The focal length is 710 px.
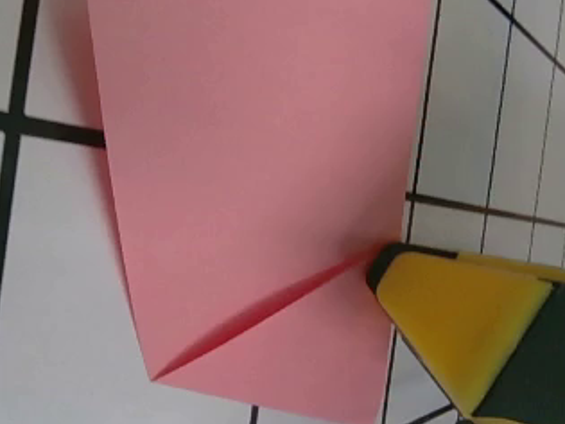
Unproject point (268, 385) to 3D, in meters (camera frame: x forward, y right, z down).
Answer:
(0.209, -0.005, 0.050)

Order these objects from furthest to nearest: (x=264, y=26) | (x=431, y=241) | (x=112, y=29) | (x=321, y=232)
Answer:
1. (x=431, y=241)
2. (x=321, y=232)
3. (x=264, y=26)
4. (x=112, y=29)

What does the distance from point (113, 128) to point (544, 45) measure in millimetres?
363

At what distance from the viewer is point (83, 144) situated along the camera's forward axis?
14.5 centimetres

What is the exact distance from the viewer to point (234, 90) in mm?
160

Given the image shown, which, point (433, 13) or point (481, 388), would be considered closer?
point (481, 388)

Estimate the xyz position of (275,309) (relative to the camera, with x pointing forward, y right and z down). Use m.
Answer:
(0.201, -0.003, 0.027)

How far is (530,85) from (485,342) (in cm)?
28.9

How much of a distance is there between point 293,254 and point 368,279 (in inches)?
1.19

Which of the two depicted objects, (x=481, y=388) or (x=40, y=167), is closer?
(x=40, y=167)

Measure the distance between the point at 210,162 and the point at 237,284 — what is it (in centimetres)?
3.8

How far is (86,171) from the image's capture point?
0.481 ft

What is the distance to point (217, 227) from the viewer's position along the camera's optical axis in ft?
0.574

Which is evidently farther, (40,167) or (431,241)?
(431,241)

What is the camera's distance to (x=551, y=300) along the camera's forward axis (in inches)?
6.69

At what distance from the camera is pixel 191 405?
0.188m

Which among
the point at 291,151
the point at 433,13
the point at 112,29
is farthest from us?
the point at 433,13

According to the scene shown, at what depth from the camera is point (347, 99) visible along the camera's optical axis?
0.184 metres

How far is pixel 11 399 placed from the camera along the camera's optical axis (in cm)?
13.7

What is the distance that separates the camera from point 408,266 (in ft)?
0.631

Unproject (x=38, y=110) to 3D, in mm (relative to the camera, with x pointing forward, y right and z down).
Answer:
(134, -48, -20)

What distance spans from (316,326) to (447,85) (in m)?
0.149

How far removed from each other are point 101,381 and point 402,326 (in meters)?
0.077
